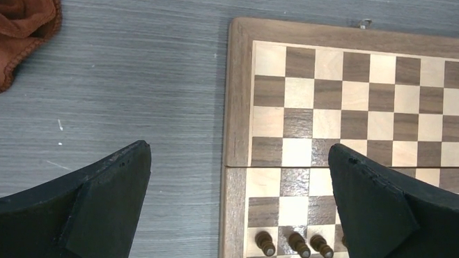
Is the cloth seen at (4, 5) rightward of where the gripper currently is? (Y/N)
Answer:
N
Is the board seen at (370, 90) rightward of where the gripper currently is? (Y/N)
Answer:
Y
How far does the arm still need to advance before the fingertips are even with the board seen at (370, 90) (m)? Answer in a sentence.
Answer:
Along the gripper's pointing direction, the board seen at (370, 90) lies ahead of the fingertips by 0.138 metres.
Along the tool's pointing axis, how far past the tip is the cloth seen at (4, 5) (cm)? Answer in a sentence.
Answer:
Moving straight along its axis, the tool tip reaches the level of the cloth seen at (4, 5) after 15.5 centimetres.
